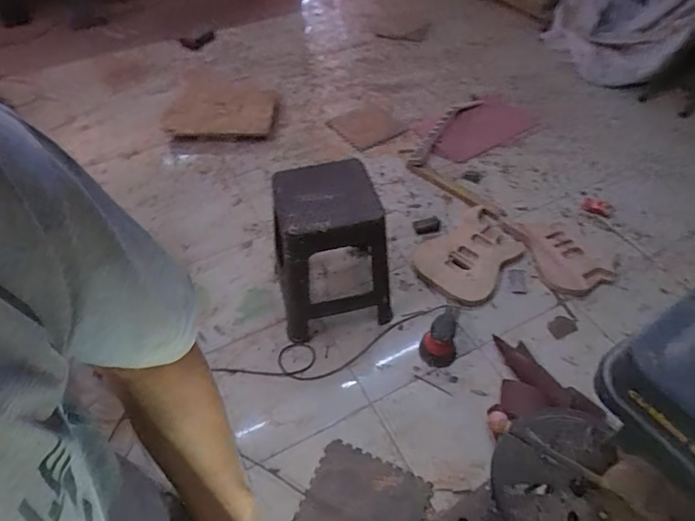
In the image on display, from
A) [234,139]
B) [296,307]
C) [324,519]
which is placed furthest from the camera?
[234,139]

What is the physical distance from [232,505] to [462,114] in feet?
7.096

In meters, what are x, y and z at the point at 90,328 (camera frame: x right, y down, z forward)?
(-0.147, 0.039, 0.261)

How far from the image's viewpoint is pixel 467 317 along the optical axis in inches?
62.30

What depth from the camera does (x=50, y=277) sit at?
20.9cm

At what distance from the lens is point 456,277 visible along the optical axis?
1.647 metres

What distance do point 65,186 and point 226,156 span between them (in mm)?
2009

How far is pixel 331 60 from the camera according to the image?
2.636m

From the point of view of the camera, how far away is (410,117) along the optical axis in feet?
7.308

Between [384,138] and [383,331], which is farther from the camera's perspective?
[384,138]

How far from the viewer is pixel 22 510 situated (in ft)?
0.669

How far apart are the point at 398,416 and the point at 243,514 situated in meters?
1.042

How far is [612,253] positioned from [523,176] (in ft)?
1.544

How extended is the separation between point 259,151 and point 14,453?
197.3 cm

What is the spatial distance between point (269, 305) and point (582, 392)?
102.3cm

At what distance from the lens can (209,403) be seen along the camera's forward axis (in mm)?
403

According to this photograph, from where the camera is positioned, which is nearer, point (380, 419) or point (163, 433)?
point (163, 433)

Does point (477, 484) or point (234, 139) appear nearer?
point (477, 484)

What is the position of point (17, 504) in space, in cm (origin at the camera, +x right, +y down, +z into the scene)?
(-14.4, 10.7, 19.9)

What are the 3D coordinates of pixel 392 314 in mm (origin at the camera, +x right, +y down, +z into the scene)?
(147, 178, 1531)

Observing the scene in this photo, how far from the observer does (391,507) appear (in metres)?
1.200

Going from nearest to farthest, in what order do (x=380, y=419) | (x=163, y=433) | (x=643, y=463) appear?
(x=163, y=433) → (x=643, y=463) → (x=380, y=419)

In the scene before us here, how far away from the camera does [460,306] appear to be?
1595 mm
